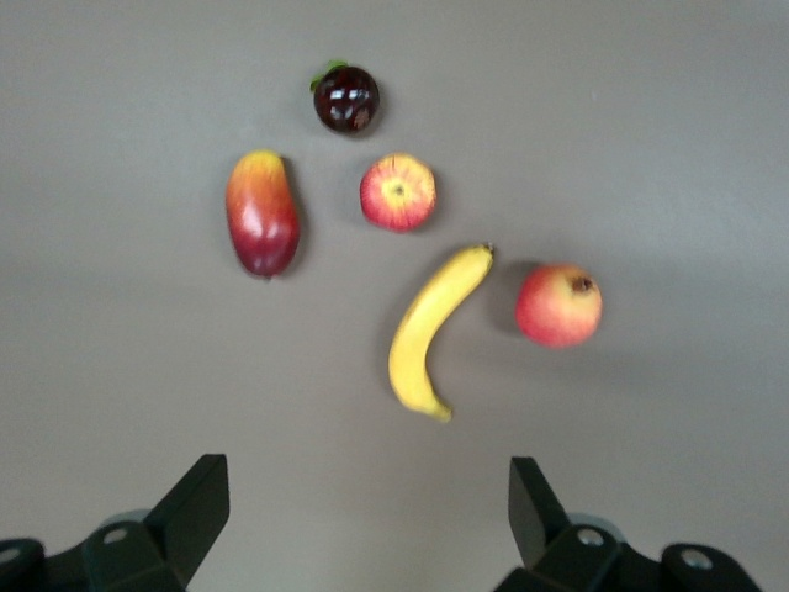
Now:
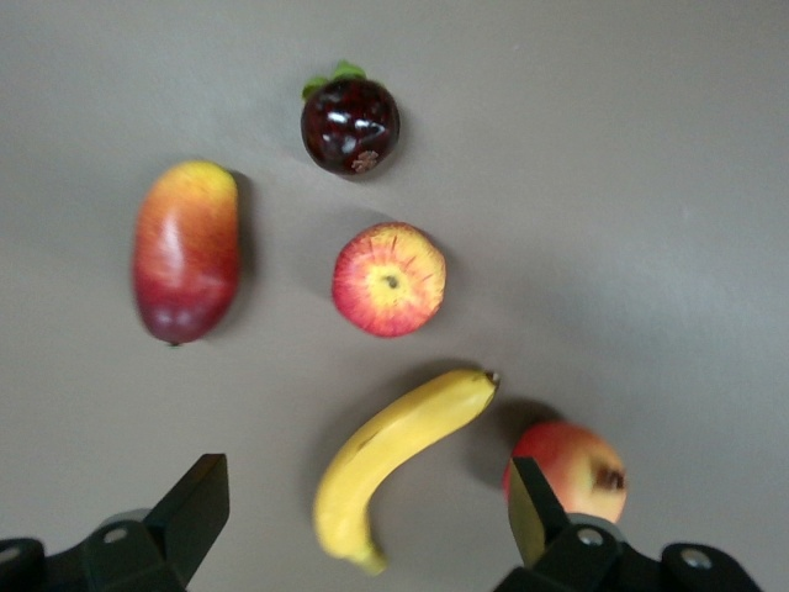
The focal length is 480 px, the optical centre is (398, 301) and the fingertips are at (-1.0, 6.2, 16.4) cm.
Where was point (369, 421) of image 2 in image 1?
[411, 302]
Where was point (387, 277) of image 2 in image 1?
[395, 189]
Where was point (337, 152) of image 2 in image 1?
[342, 118]
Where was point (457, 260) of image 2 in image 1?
[443, 173]
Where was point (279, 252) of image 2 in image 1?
[320, 202]
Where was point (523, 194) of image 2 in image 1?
[475, 114]
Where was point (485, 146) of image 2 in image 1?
[440, 89]
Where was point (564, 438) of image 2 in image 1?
[547, 273]
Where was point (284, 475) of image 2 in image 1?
[363, 359]
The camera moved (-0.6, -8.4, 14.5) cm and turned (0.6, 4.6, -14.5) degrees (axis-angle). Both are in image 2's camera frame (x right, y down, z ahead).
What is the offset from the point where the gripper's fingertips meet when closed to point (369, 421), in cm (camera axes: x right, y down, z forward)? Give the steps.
Same point in image 1: (411, 302)
Lens distortion: small
Corrected for the turn = (411, 302) rotated by (-0.6, -4.6, 14.5) degrees = (372, 305)
Shift in y = 305 - 421 = -116 px
Pixels from centre = 305 - 301 = 4 px
Depth = (focal length * move down - pixels from centre * move ahead) / shift = (480 * (-8.4) - 4 * 14.5) / (-116) = (-4032 - 58) / (-116) = -4090 / (-116) = 35.3 cm
Right of the camera = (x - centre x) * depth / focal length = (369 - 398) * 35.3 / 480 = -2.1 cm
Down from the camera = (y - centre y) * depth / focal length = (421 - 301) * 35.3 / 480 = 8.8 cm
Offset = (right, down, depth) - fingertips = (-2.1, 8.8, 35.3) - (-1.0, 6.2, 16.4) = (-1.1, 2.6, 18.9) cm
Would closing now pinch that exact spot? no
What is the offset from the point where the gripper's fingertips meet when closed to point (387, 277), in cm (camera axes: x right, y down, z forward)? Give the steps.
Same point in image 1: (395, 189)
Lens distortion: small
Corrected for the turn = (395, 189) rotated by (-0.6, -4.6, 14.5) degrees = (384, 192)
Shift in y = 192 - 277 = -85 px
Pixels from centre = 192 - 301 = -109 px
Depth = (focal length * move down - pixels from centre * move ahead) / shift = (480 * (-8.4) - (-109) * 14.5) / (-85) = (-4032 - (-1580.5)) / (-85) = -2451.5 / (-85) = 28.8 cm
Right of the camera = (x - centre x) * depth / focal length = (387 - 398) * 28.8 / 480 = -0.7 cm
Down from the camera = (y - centre y) * depth / focal length = (277 - 301) * 28.8 / 480 = -1.4 cm
Offset = (right, down, depth) - fingertips = (-0.7, -1.4, 28.8) - (-1.0, 6.2, 16.4) = (0.3, -7.6, 12.4) cm
Would closing now pinch that exact spot? no
